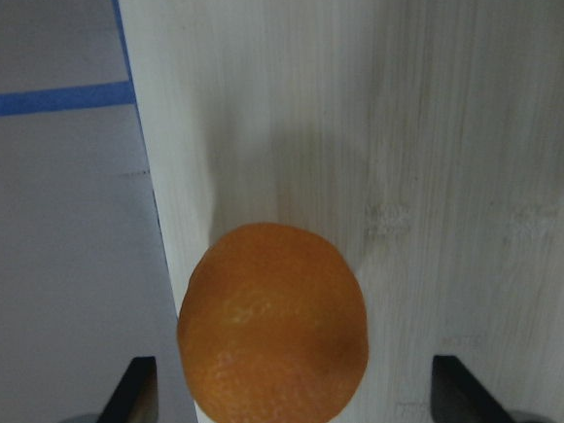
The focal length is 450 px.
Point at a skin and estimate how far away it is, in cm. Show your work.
Pixel: (292, 413)
Edges: (178, 330), (367, 330)
Apparent span = 367 - 178 = 189 px
Actual span ≈ 6.7 cm
Distance = focal length · actual span / apparent span = 450 · 6.7 / 189 = 16.0 cm
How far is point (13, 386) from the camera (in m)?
0.28
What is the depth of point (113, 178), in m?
0.21
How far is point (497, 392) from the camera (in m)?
0.23
